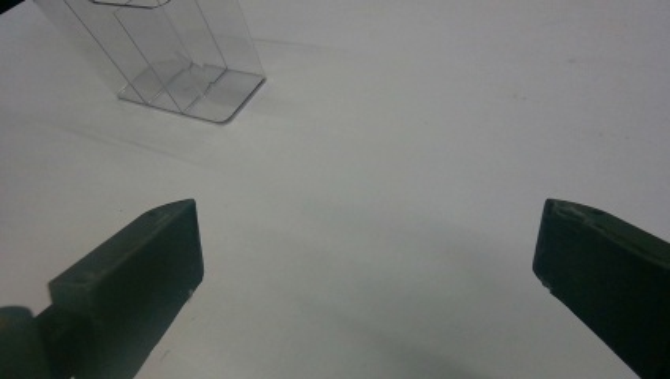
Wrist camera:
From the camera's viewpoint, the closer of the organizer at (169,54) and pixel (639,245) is pixel (639,245).
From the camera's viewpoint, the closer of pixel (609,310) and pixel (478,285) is pixel (609,310).
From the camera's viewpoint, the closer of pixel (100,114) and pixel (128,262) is pixel (128,262).
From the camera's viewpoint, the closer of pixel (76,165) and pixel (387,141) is pixel (387,141).
